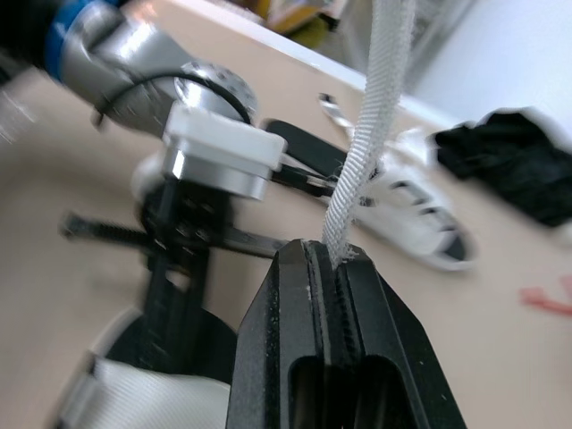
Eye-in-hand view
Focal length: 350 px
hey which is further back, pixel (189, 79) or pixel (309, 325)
Pixel (189, 79)
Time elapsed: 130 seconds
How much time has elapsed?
130 seconds
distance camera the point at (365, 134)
Approximately 2.9 in
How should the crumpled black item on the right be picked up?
Pinch a raised fold from above and lift it gently, since it looks soft and floppy.
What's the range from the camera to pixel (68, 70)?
Approximately 8.8 in
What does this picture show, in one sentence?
A close view from a robot's wrist shows a dark gripper with a pale cord-like strip at its tip, above a tan surface with another robot arm, a white and black shoe and a crumpled black item in the blurry background.
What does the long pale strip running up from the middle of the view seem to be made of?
It seems to be made of woven fabric.
